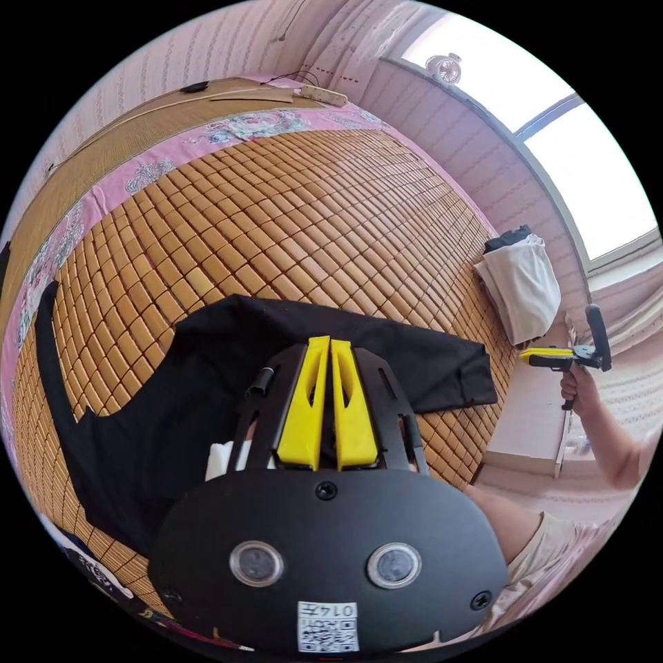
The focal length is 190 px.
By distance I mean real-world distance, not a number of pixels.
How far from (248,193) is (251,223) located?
0.258 feet

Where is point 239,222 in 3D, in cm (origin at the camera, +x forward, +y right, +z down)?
(25.5, -15.0, -18.0)

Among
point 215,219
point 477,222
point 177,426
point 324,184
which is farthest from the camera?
point 477,222

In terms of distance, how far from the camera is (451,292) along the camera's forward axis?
15.47 inches

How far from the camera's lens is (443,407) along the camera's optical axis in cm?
30.9

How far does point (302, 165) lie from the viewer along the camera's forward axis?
32.6 cm

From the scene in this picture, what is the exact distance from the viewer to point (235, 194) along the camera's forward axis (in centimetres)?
26.1

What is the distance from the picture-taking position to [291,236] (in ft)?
0.926

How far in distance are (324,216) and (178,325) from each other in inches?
11.45

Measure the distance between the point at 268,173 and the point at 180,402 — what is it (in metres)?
0.419

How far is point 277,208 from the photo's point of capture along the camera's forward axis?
0.283 meters

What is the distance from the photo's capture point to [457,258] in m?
0.439

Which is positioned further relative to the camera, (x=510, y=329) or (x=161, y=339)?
(x=510, y=329)

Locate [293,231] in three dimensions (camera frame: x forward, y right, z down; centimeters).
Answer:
(28.5, -6.6, -17.1)

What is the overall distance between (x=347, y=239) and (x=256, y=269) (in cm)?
16.7

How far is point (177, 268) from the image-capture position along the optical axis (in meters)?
0.211

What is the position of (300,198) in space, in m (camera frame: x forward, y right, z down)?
(0.304, -0.064, -0.254)

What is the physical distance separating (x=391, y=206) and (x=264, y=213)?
29.4 centimetres

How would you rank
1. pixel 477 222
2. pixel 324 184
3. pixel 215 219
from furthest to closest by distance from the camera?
pixel 477 222
pixel 324 184
pixel 215 219

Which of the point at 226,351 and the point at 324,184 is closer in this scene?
the point at 226,351

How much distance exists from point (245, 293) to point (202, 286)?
2.43 inches

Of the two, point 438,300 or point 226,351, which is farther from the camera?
point 438,300

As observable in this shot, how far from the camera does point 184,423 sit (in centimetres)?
17.9
